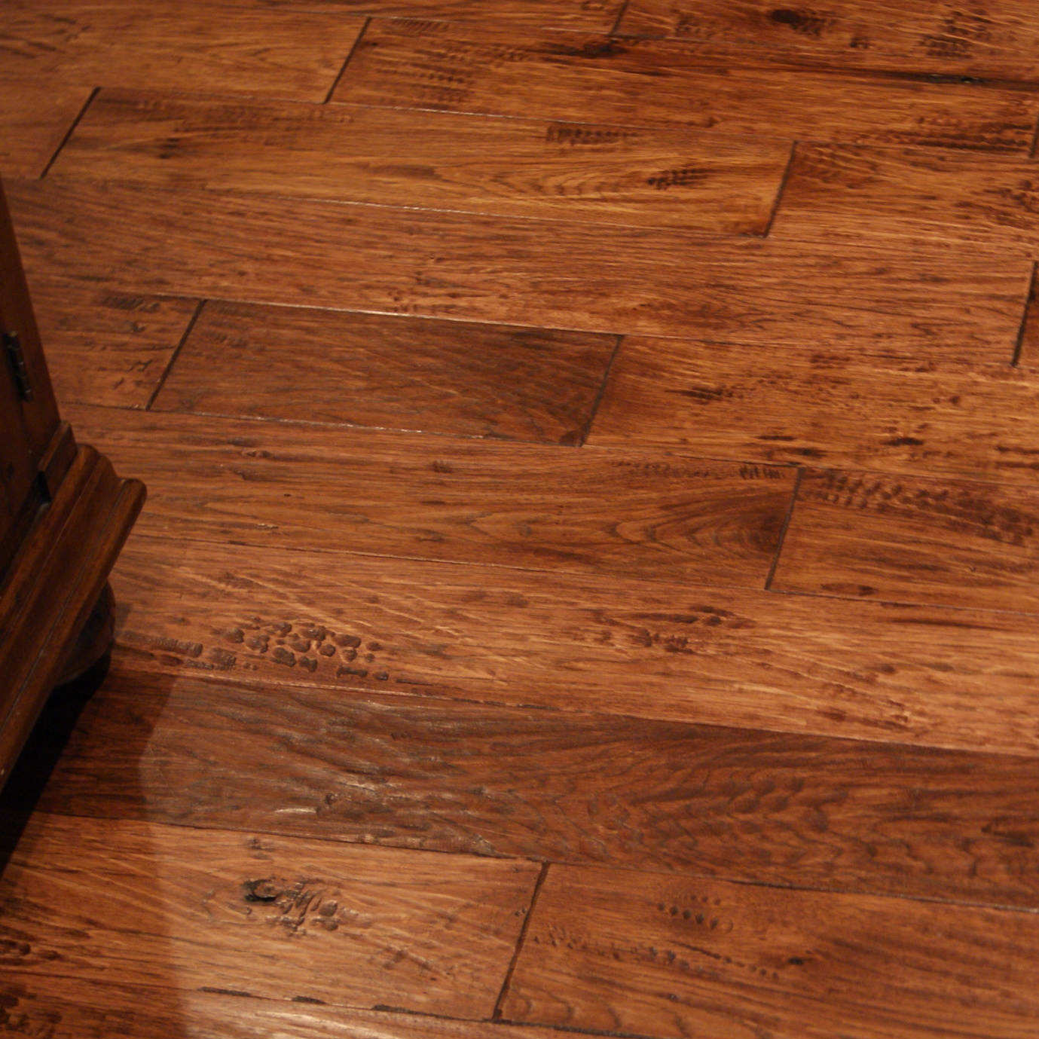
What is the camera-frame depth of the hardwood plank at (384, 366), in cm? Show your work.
Edge pixels: (178, 354), (600, 388)
Physical size across the line of sight ~ 30.5 cm
Apparent size = sqrt((600 - 178)**2 + (388 - 354)**2) = 423 px
Focal length ~ 3140 px
Depth = focal length * physical size / apparent size = 3140 * 30.5 / 423 = 226.4 cm
